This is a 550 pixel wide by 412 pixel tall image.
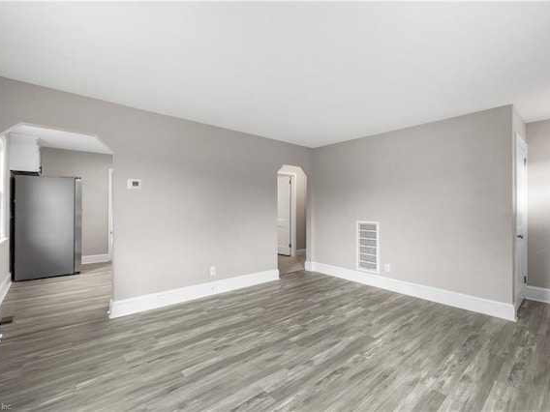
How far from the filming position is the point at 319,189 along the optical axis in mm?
5541

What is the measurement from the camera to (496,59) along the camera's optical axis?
2126mm

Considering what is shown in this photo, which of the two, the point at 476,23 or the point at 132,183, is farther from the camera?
the point at 132,183

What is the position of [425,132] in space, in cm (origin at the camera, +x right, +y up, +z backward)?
(232, 114, -387)

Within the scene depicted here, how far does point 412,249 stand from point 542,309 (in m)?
1.74

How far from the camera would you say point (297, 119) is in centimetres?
382

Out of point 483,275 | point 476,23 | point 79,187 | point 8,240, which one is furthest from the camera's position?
point 79,187

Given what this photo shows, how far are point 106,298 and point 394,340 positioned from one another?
4.04 metres

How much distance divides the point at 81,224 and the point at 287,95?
5843 mm

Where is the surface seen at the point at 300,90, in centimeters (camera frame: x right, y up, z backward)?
(29, 127, -284)

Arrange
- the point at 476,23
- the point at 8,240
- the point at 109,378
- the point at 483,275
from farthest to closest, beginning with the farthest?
the point at 8,240 > the point at 483,275 > the point at 109,378 > the point at 476,23

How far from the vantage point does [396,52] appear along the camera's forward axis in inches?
81.5

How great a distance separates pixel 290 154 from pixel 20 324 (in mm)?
4585

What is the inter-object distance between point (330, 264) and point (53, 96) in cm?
486

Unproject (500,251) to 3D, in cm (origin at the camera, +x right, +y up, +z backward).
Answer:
(285, -58, -313)

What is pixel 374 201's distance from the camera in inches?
179

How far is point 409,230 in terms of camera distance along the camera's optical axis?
4.06m

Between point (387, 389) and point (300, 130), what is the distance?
3643 mm

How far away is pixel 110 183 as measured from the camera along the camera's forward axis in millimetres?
6947

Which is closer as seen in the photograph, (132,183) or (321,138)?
(132,183)

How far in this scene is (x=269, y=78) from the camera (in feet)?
8.51

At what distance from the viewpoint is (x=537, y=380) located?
6.45 feet
